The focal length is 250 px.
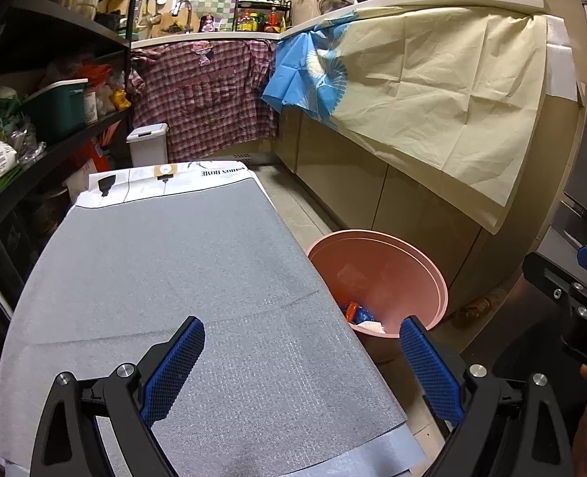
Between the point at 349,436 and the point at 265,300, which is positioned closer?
the point at 349,436

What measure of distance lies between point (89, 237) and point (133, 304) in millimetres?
215

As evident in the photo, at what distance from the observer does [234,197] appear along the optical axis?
1.552ft

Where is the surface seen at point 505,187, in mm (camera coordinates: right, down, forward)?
(290, -74, 253)

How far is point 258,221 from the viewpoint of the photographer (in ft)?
1.334

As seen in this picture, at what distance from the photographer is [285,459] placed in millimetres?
141

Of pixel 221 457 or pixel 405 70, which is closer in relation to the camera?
pixel 221 457

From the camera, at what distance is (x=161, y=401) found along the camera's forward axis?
0.061 m

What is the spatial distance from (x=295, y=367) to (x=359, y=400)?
0.067 metres

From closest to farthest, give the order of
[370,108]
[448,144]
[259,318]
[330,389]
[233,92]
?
[330,389] < [259,318] < [448,144] < [370,108] < [233,92]

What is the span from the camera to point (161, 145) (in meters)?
1.007

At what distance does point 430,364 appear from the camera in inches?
2.86

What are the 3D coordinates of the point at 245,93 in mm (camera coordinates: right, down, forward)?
(-263, -776, 1181)

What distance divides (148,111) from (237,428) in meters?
1.398

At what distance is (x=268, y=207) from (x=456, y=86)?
409mm

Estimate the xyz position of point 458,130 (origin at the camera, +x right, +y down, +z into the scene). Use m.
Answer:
(0.273, -0.185, 0.331)

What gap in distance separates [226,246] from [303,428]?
260 millimetres

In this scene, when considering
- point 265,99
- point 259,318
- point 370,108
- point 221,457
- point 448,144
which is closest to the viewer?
point 221,457

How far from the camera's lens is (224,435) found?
0.504 ft

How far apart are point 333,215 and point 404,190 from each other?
40.6cm

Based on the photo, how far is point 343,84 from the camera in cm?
60.8

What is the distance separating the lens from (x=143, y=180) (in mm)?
514
